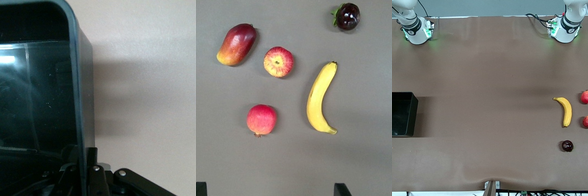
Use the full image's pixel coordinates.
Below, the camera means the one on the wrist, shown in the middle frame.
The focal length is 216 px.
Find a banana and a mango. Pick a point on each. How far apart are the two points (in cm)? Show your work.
Banana: pixel (320, 96), depth ≈ 55.2 cm
Mango: pixel (236, 44), depth ≈ 52.6 cm
Difference in the image plane ≈ 24.6 cm
Depth difference = 55.2 - 52.6 = 2.6 cm
Distance = √(difference in the image plane² + depth difference²) = √(24.6² + 2.6²) = 24.7 cm
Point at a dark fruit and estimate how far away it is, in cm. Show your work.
Location: (347, 16)
Opposite edges: (336, 16), (360, 16)
Apparent size = 360 - 336 = 24 px
Real size ≈ 5.5 cm
Depth = focal length × real size / apparent size = 216 × 5.5 / 24 = 49.5 cm
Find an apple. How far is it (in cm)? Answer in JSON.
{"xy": [279, 61], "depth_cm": 51.6}
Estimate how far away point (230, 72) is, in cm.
59.0
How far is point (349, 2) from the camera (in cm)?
54.1
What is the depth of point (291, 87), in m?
0.587
